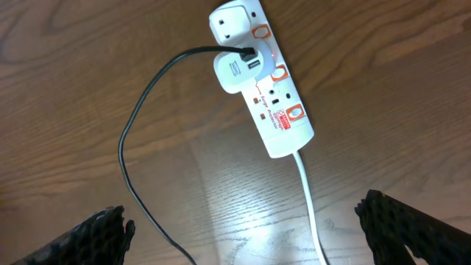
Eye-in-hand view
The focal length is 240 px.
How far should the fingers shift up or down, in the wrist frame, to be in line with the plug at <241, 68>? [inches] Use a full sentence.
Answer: Aligning the fingers with the plug at <241, 68>, as seen in the wrist camera, takes a vertical move of 0.9 inches up.
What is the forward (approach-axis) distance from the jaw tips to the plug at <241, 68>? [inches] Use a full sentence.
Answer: The approach depth from the fingertips to the plug at <241, 68> is about 8.2 inches.
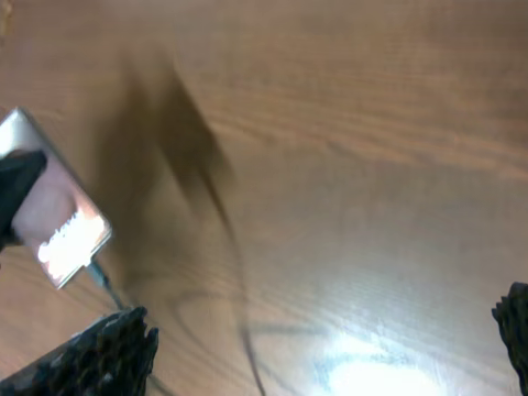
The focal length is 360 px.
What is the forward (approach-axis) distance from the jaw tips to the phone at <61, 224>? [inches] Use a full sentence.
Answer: The approach depth from the fingertips to the phone at <61, 224> is about 7.9 inches.
